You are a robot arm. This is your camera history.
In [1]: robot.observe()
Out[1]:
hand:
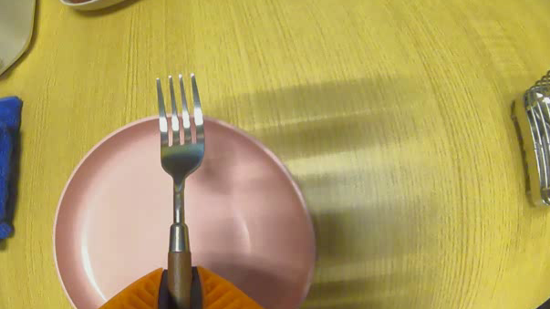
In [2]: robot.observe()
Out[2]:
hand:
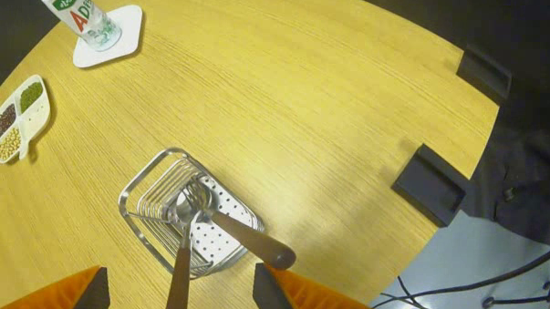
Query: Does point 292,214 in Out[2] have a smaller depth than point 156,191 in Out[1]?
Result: No.
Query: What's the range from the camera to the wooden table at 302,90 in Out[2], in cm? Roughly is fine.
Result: 34 centimeters.
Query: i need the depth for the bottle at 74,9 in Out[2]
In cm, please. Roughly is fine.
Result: 33 centimeters.
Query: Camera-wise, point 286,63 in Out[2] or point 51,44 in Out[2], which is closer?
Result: Point 286,63 in Out[2].
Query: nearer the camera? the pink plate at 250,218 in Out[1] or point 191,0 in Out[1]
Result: The pink plate at 250,218 in Out[1].
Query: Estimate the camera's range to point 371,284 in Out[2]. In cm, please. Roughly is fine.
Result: 24 centimeters.
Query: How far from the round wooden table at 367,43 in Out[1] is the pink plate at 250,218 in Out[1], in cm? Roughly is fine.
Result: 18 centimeters.
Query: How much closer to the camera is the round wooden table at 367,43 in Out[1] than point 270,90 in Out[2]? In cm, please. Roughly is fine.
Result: 12 centimeters.
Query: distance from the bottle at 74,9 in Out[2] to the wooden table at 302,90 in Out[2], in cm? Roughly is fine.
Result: 37 centimeters.
